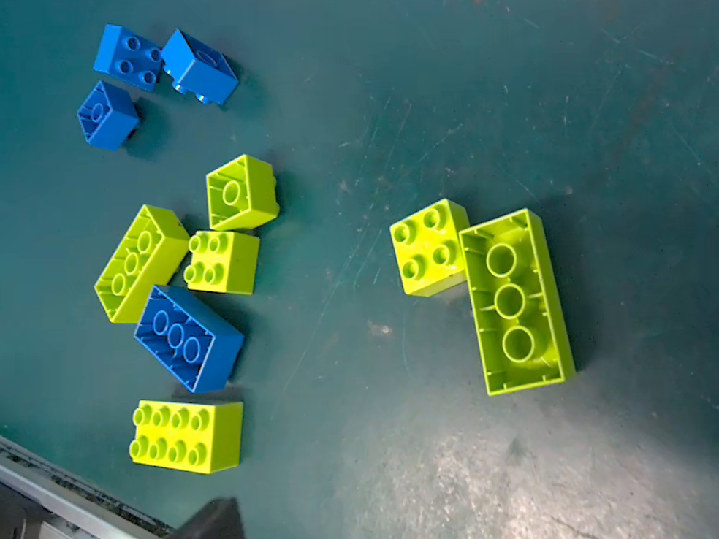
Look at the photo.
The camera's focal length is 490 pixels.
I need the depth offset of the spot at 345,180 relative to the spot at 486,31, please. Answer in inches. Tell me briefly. Looks like 1.7 in.
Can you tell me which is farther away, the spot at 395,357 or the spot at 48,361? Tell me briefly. The spot at 48,361, by depth.
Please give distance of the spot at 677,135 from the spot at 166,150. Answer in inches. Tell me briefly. They're about 12.5 in apart.
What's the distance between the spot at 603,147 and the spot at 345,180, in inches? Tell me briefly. Close to 5.3 in.
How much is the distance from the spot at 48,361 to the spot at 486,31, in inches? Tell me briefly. That's roughly 14.7 in.
